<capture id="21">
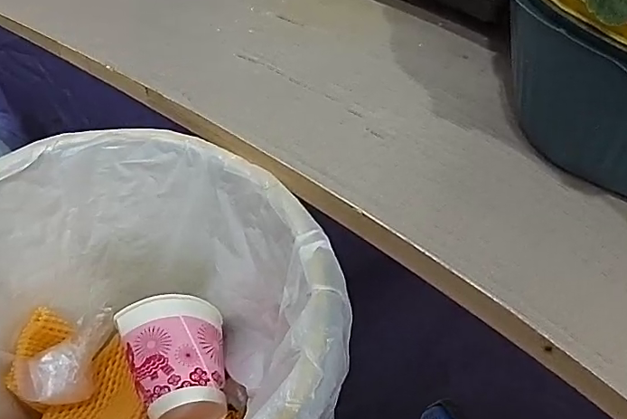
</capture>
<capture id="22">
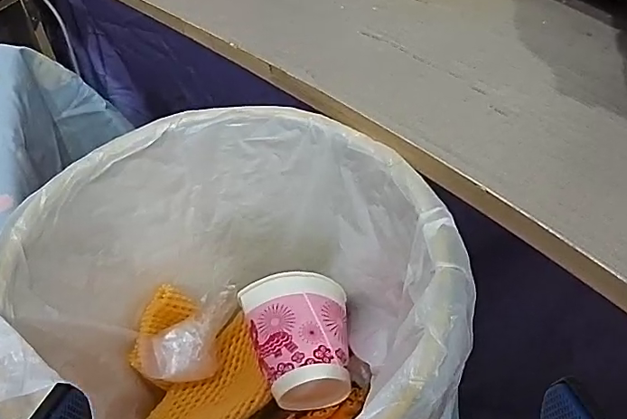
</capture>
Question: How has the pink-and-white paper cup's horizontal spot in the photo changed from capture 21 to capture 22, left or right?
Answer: right

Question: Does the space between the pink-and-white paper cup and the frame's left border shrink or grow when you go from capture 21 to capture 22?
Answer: grow

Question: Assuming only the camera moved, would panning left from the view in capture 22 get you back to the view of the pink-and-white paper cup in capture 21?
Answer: no

